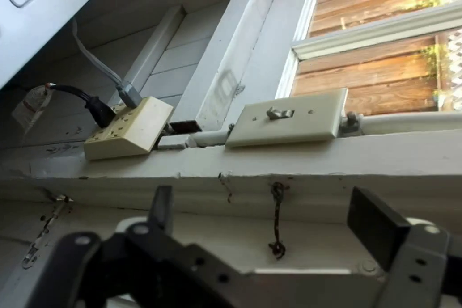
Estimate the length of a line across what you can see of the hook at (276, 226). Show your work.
Physical size ≈ 7.4 cm
Opposite edges: (276, 182), (277, 259)
Size in pixels = √((277 − 276)² + (259 − 182)²) = 77 px
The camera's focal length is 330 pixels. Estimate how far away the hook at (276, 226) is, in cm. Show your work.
Depth = focal length × physical size / size in pixels = 330 × 7.4 / 77 = 31.7 cm
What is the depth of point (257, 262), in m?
0.32
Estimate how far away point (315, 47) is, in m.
0.47
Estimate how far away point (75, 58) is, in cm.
100.5
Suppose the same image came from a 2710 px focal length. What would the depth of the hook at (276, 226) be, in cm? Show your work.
Depth = focal length × physical size / size in pixels = 2710 × 7.4 / 77 = 260.4 cm
